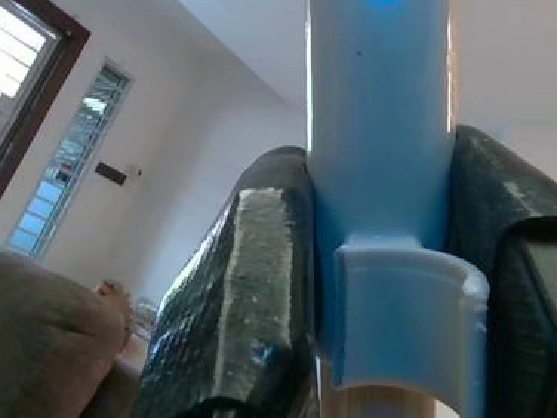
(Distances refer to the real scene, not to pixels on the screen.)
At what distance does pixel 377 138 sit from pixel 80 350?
36.67 inches

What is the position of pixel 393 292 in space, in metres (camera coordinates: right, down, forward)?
(0.014, 0.010, 0.076)

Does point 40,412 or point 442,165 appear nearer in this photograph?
point 442,165

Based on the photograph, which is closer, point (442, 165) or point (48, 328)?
point (442, 165)

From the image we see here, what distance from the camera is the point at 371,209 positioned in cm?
8.3

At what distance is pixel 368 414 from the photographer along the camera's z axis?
89 mm

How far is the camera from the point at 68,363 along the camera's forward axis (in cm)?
92.0

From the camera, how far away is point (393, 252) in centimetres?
7.5

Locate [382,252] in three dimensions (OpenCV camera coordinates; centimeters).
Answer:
(1.3, 0.5, 7.6)

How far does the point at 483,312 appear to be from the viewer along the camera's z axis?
68 millimetres

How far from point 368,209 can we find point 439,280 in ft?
0.05

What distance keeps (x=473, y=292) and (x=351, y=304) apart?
1.6 cm

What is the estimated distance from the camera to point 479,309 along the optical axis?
0.222 ft

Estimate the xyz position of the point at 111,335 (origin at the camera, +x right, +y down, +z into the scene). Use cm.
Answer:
(-26.6, 20.1, 98.5)

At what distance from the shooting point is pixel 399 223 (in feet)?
0.27

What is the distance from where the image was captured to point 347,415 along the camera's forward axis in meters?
0.09

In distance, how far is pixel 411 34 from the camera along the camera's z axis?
8.1 centimetres

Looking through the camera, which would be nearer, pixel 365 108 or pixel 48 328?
pixel 365 108

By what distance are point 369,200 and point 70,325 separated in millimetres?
913

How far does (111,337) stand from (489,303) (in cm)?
98.0
